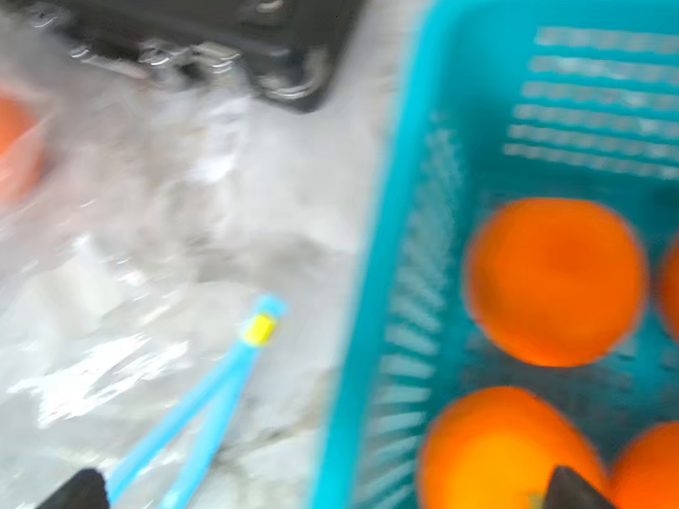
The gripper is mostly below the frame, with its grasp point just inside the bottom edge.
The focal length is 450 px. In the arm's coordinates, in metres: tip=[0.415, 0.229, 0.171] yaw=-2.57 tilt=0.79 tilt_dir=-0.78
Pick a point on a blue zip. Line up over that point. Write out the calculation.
Blue zip: at (242, 352)
Going straight down, the gripper lands at: (363, 457)
Error right in the image: about -0.085 m
Error up in the image: about 0.039 m
Image right, in the arm's axes = (cos(yaw), sin(yaw)) = (cos(-2.57), sin(-2.57)) = (-0.841, -0.541)
Image up, in the arm's axes = (-sin(yaw), cos(yaw)) = (0.541, -0.841)
Move = error right * image right + error up * image up = -0.085 * (-0.841, -0.541) + 0.039 * (0.541, -0.841) = (0.093, 0.013) m
Target = tip + move = (0.415, 0.229) + (0.093, 0.013) = (0.508, 0.242) m
Distance to move = sqrt(0.093^2 + 0.013^2) = 0.094 m
Lined up before moving (within 0.02 m)? 0.094 >= 0.02, so no
